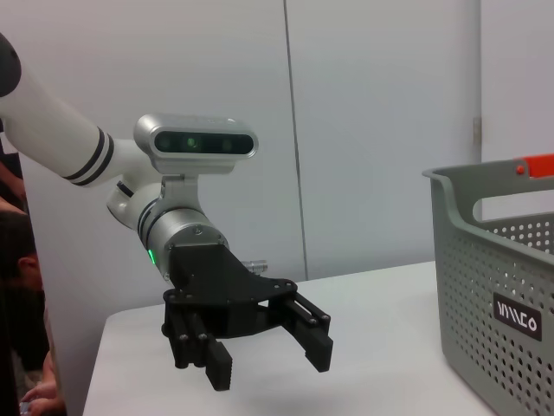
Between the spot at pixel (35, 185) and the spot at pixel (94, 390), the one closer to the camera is the spot at pixel (94, 390).
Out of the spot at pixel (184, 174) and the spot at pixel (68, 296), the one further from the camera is the spot at pixel (68, 296).
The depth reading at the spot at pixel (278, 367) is 0.58 meters.
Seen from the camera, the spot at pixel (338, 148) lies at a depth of 0.85 meters.
